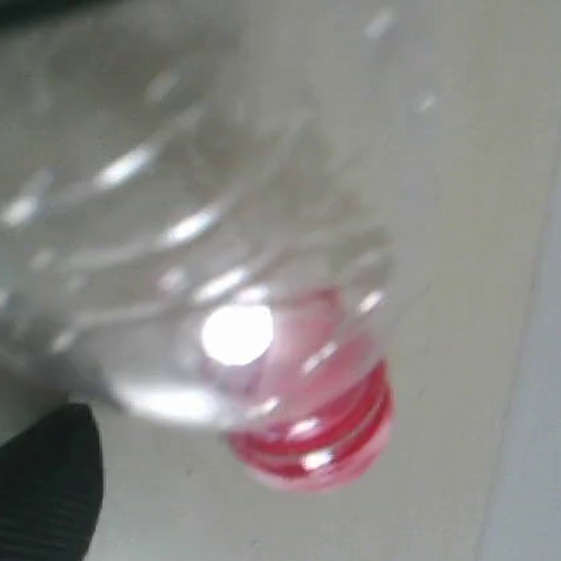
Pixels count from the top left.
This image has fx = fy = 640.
hand lateral shift for the bottle at (168, 247) - 3.6 cm left
the bottle at (168, 247) approach-axis distance ahead of gripper - 1.1 cm
